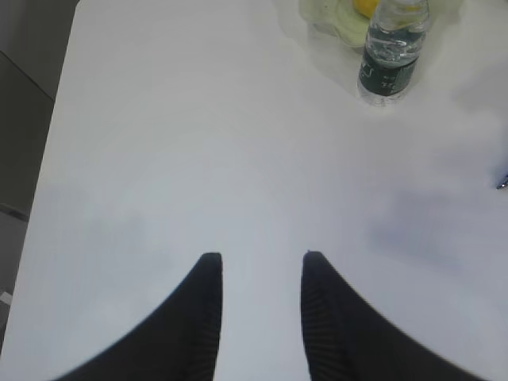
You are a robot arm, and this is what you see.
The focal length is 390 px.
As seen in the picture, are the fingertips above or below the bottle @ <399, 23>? below
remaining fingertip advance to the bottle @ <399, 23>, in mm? 313 mm
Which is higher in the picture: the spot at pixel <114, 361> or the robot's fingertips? the robot's fingertips
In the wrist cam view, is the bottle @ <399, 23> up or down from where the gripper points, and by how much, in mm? 75 mm up
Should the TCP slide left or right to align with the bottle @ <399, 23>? right
